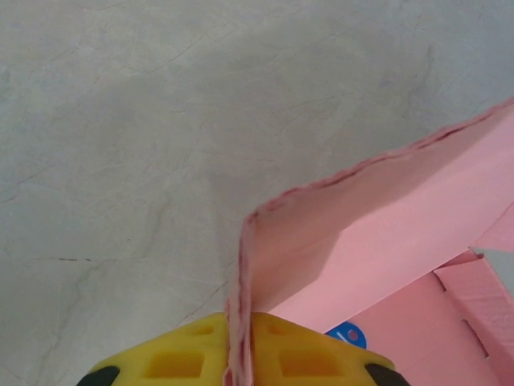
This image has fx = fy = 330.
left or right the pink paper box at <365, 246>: right
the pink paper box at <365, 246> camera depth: 5 inches
